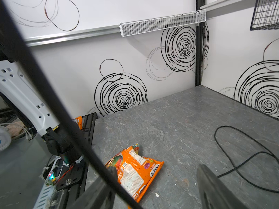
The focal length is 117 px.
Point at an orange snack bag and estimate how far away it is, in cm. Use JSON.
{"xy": [136, 172], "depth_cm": 31.6}
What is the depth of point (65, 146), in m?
0.357
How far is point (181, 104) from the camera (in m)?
0.647
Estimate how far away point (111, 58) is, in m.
0.634
